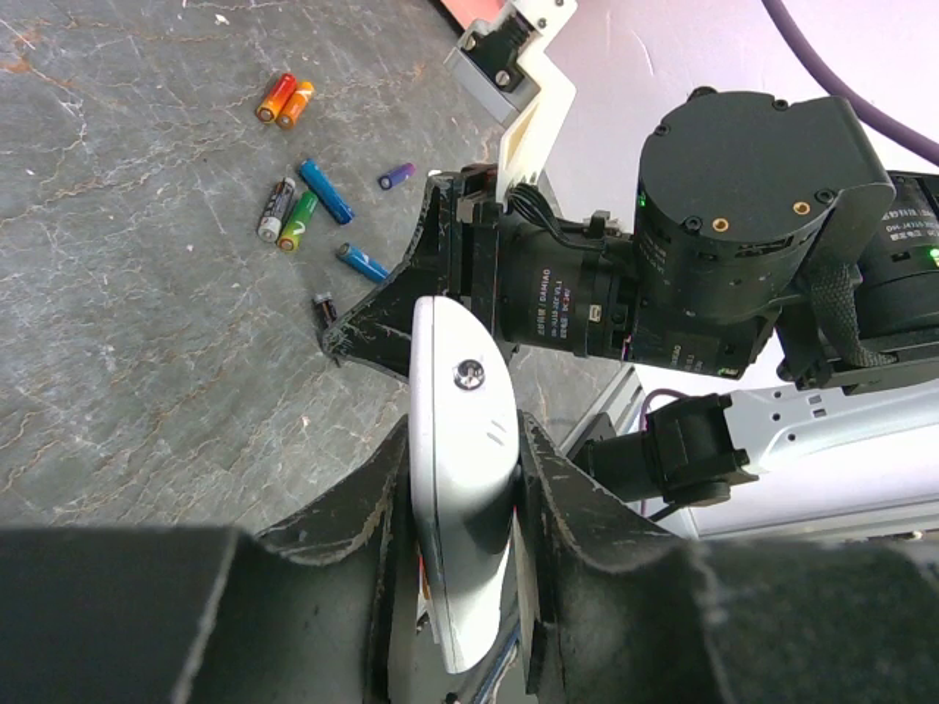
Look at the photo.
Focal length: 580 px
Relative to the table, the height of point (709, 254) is 0.202 m.
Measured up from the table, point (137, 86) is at 0.000 m.
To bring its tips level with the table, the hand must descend 0.139 m.
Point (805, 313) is 0.221 m above the table.
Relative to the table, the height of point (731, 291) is 0.203 m.
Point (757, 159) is 0.222 m above the table.
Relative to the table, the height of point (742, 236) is 0.212 m.
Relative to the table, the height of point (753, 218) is 0.216 m.
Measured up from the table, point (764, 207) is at 0.220 m.
